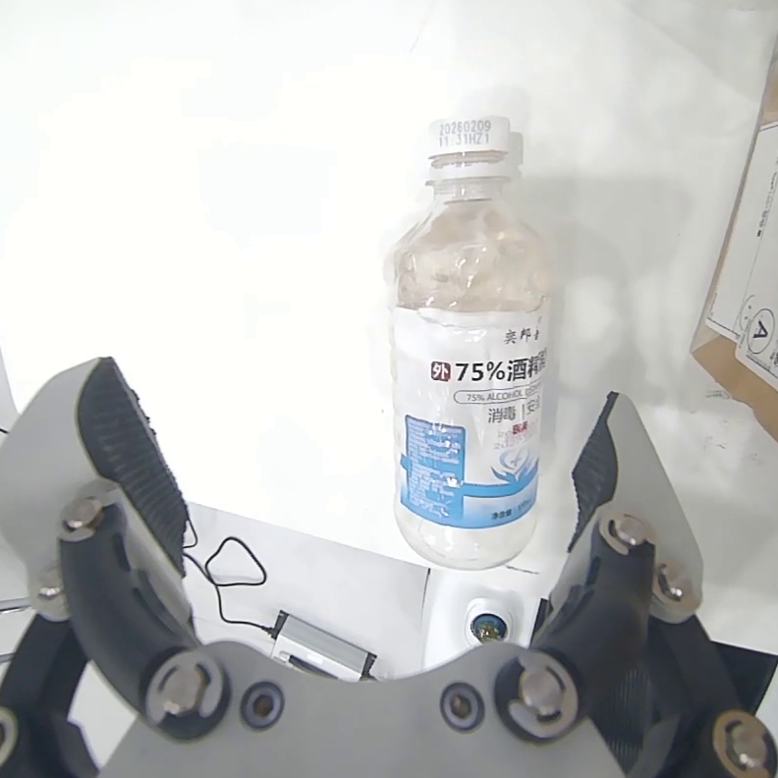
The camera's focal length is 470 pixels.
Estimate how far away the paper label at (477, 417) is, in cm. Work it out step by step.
Real span ≈ 5.5 cm
Opposite edges: (394, 419), (539, 417)
Span in the image = sqrt((539 - 394)^2 + (419 - 417)^2) = 145 px
Depth = focal length * real span / span in the image = 470 * 5.5 / 145 = 17.8 cm
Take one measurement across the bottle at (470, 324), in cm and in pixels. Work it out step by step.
Real span ≈ 16.7 cm
Opposite edges: (467, 119), (474, 569)
Span in the image = sqrt((474 - 467)^2 + (569 - 119)^2) = 450 px
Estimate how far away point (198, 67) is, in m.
0.21
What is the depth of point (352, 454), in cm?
27.2
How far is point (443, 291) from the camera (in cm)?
15.7
